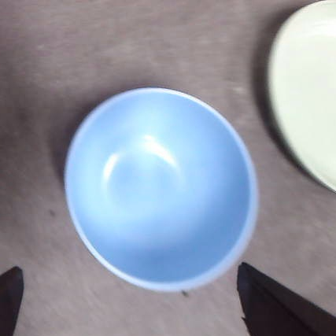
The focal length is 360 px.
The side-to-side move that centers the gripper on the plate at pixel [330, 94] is 7.7 in right.
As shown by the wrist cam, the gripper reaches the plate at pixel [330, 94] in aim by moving up.
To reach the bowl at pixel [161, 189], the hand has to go right.
